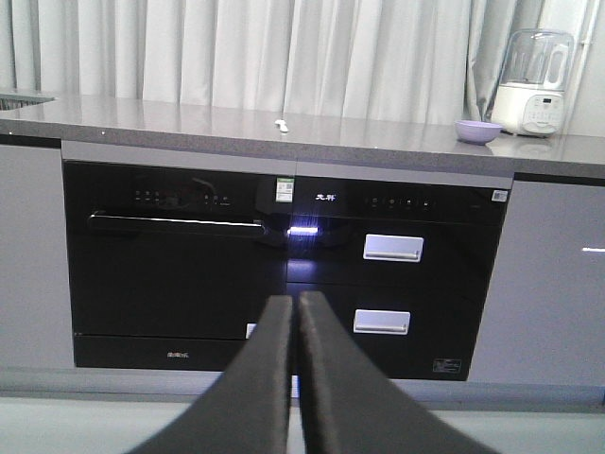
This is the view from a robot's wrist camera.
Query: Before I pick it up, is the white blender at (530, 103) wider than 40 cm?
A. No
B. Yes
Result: A
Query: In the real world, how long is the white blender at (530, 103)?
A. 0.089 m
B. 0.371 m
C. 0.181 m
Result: B
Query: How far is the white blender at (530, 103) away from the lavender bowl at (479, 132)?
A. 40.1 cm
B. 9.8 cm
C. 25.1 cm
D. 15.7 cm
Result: A
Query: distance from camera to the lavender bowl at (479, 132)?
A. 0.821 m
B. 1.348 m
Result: B
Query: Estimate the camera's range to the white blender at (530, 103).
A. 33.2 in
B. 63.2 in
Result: B
